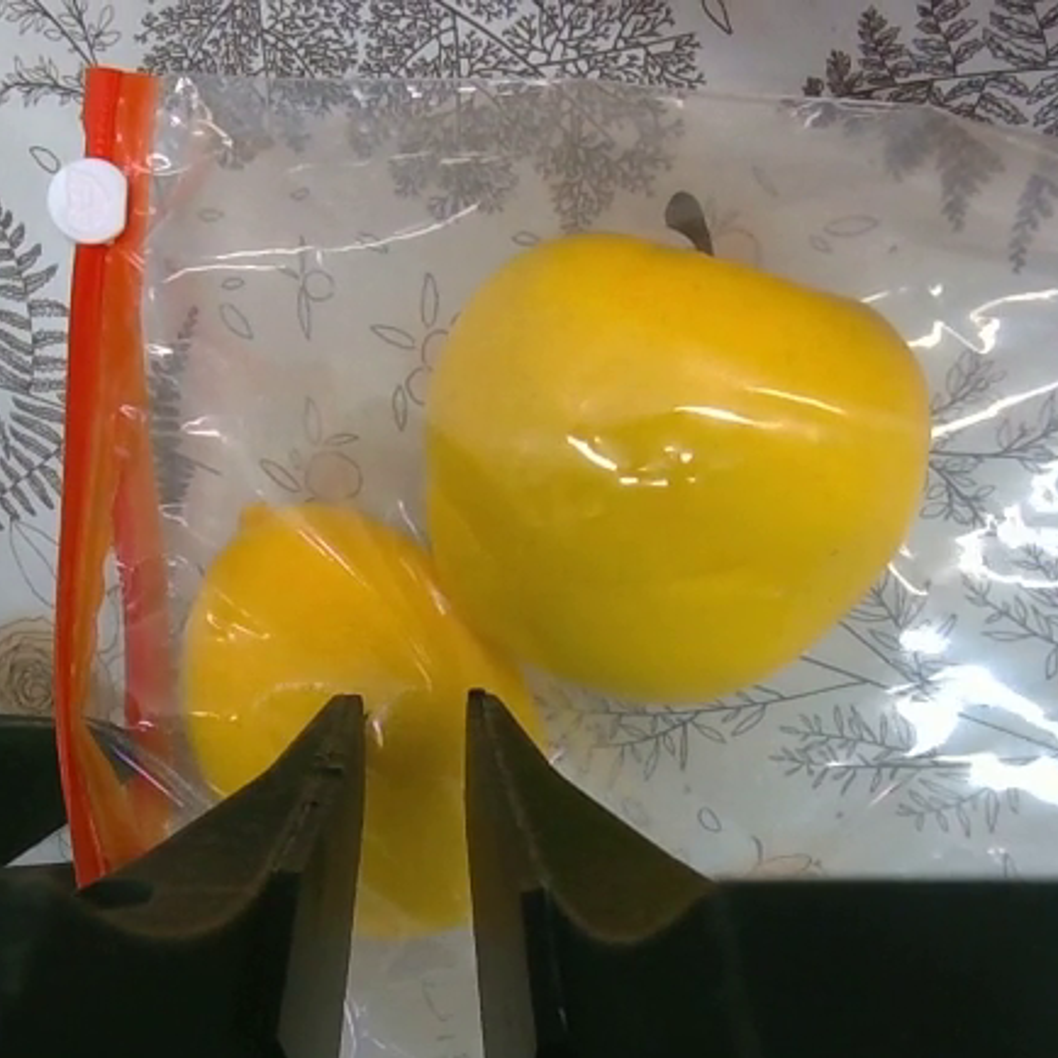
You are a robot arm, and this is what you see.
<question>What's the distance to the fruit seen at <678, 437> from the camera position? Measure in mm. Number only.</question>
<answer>137</answer>
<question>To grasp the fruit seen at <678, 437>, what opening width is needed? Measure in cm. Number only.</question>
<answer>7.7</answer>
